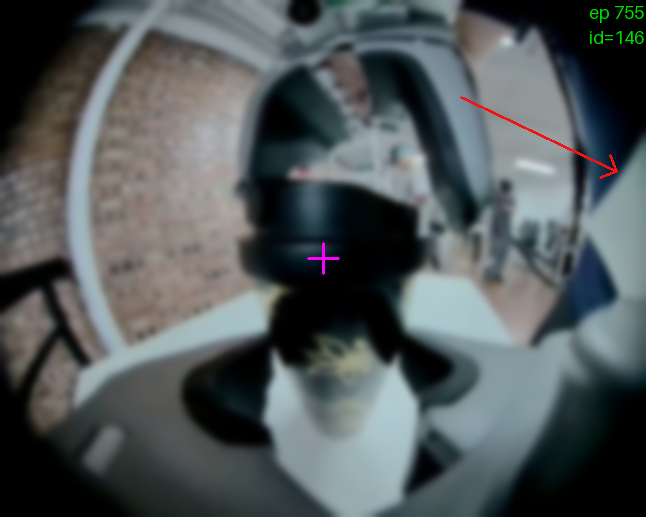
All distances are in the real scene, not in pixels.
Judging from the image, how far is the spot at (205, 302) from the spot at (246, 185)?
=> approximately 1025 millimetres
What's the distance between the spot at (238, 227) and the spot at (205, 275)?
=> approximately 375 millimetres
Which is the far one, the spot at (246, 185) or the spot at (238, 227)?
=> the spot at (238, 227)
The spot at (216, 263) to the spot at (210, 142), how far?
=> approximately 753 millimetres
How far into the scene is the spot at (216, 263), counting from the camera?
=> approximately 819 millimetres
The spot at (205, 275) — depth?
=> approximately 760 millimetres
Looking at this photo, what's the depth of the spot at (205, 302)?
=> approximately 758 millimetres
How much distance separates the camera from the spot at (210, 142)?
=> approximately 659 millimetres
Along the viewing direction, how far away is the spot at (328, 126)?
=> approximately 102 millimetres
